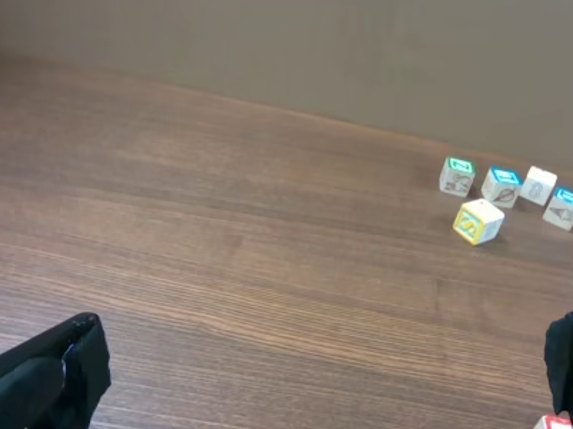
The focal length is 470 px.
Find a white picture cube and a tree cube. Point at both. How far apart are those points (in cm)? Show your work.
White picture cube: at (567, 202), depth ≈ 48.4 cm
Tree cube: at (479, 220), depth ≈ 42.6 cm
Offset in the image plane ≈ 11.2 cm
Depth offset = 48.4 - 42.6 = 5.8 cm
Distance = √(offset in the image plane² + depth offset²) = √(11.2² + 5.8²) = 12.6 cm
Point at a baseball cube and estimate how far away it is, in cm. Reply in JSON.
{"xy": [539, 185], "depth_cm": 51.8}
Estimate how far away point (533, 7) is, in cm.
53.9
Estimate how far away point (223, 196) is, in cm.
42.3
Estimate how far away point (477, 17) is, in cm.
55.0
